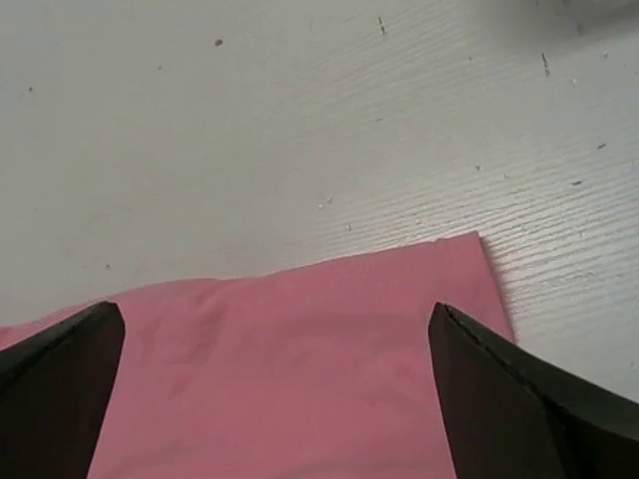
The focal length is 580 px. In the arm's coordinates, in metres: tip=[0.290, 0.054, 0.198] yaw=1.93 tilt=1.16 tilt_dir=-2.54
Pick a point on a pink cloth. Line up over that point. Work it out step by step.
Pink cloth: pixel (274, 434)
Where the gripper would land: (452, 347)
Error right in the picture ≈ -0.109 m
Error up in the picture ≈ -0.050 m
Picture right, in the arm's axes = (cos(yaw), sin(yaw)) = (cos(1.93), sin(1.93)) = (-0.352, 0.936)
Picture up, in the arm's axes = (-sin(yaw), cos(yaw)) = (-0.936, -0.352)
Move = error right × picture right + error up × picture up = -0.109 × (-0.352, 0.936) + (-0.050) × (-0.936, -0.352) = (0.085, -0.084) m
Goal = tip + move = (0.290, 0.054) + (0.085, -0.084) = (0.375, -0.030) m
Length of the move = √(0.085² + (-0.084)²) = 0.120 m
Lined up to begin with (within 0.02 m)? 0.120 ≥ 0.02, so no
